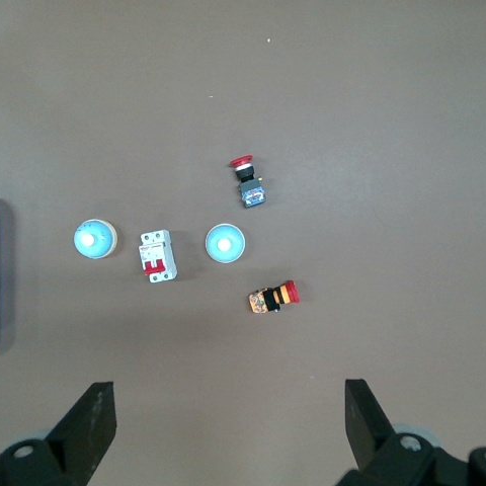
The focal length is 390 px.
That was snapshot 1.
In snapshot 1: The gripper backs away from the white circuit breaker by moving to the right.
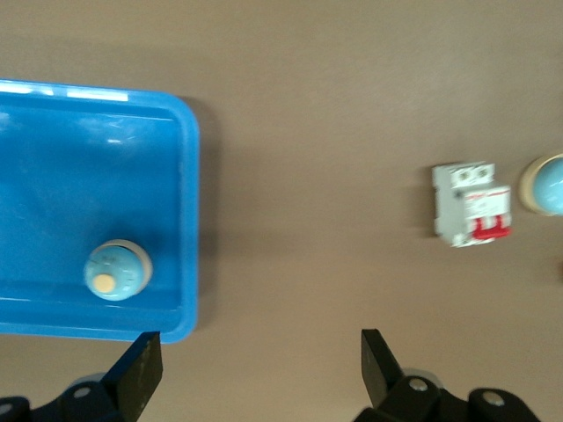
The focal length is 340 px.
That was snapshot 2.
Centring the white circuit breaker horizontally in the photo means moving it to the left.
